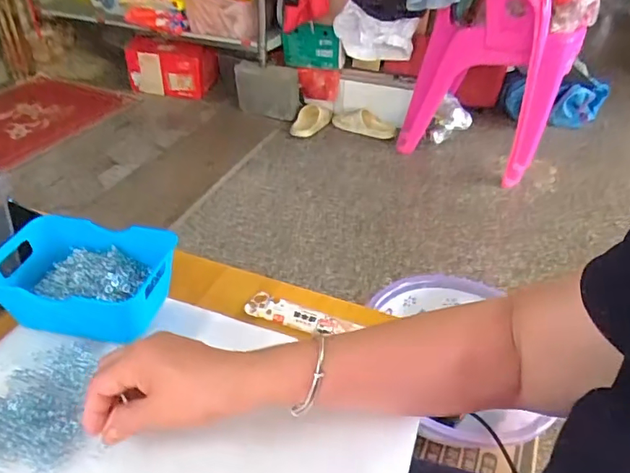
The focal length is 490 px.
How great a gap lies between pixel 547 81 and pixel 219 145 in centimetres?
123.1

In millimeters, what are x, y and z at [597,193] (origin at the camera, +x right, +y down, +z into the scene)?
(987, -150, 1723)

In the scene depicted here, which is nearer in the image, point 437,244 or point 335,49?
point 437,244

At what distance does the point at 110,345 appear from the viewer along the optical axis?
44.6 centimetres

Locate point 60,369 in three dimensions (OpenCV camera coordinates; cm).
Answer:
(-21.8, 11.3, 41.7)

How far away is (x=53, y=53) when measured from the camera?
2.326 m

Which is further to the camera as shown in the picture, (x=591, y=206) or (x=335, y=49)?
(x=335, y=49)

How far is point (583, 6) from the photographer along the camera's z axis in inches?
59.43

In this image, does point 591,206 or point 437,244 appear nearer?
point 437,244

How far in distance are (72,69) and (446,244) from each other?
6.566ft

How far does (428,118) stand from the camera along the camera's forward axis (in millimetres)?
1846

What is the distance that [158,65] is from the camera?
6.854 ft

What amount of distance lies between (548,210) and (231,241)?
3.397 feet

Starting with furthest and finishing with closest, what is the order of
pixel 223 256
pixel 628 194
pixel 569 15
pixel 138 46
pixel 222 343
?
pixel 138 46, pixel 628 194, pixel 569 15, pixel 223 256, pixel 222 343

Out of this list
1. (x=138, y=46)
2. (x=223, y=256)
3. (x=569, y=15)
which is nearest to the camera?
(x=223, y=256)

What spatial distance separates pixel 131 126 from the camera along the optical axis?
6.103 ft

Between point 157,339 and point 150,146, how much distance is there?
1732mm

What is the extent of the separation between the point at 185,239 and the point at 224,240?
111 mm

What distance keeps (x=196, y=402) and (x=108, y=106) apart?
1745 mm

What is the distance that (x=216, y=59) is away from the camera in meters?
1.896

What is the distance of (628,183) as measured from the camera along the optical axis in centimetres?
185.3

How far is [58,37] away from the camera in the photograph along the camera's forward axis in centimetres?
222.5

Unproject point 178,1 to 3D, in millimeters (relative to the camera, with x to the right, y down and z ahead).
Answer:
(-506, -869, 1805)
